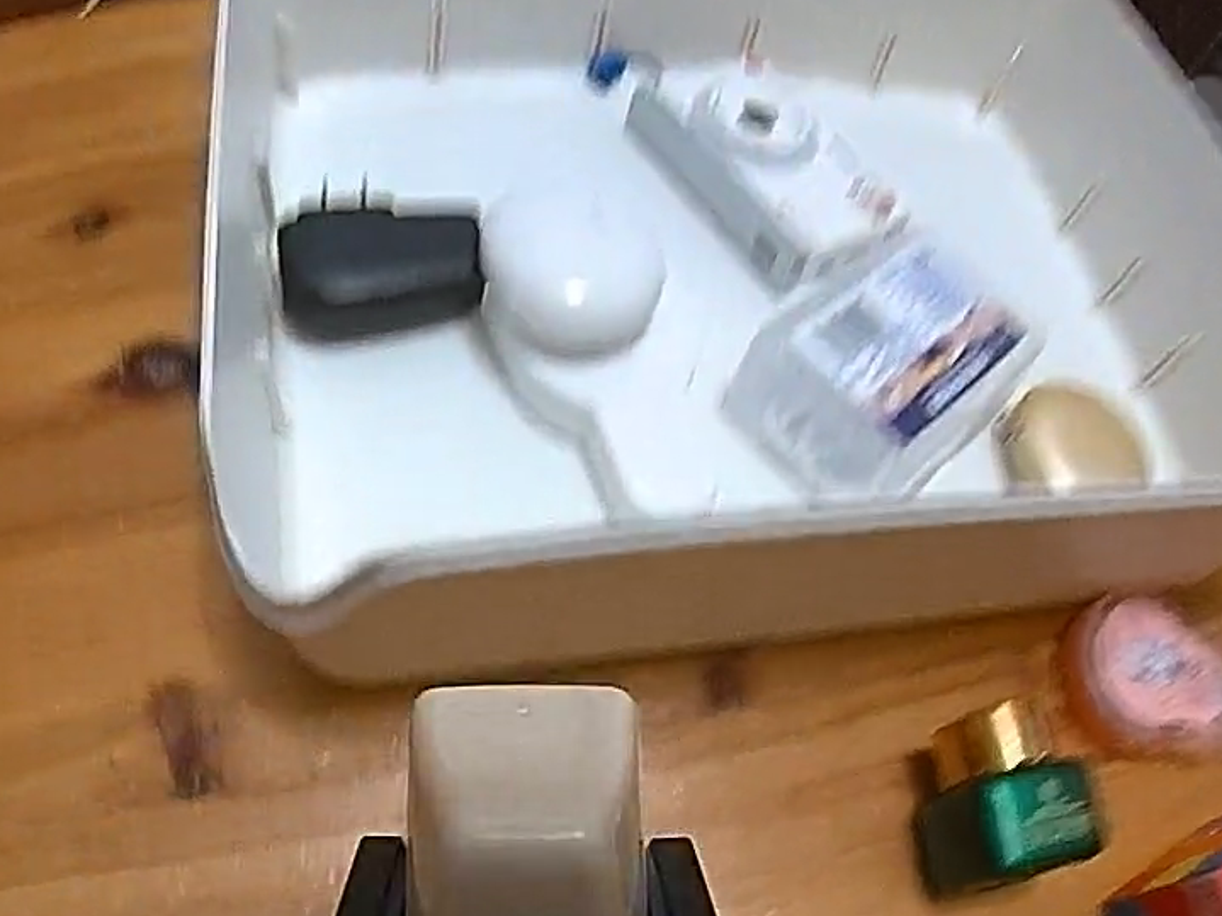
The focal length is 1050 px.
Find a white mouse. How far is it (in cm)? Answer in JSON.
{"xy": [573, 260], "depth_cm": 25.9}
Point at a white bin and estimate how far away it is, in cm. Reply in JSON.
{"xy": [687, 588], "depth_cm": 21.0}
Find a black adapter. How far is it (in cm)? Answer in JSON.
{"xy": [379, 274], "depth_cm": 27.2}
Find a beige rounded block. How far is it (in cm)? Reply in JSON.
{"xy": [526, 830], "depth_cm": 9.3}
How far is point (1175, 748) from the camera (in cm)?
25.8
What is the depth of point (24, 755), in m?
0.236
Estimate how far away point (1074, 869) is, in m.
0.252
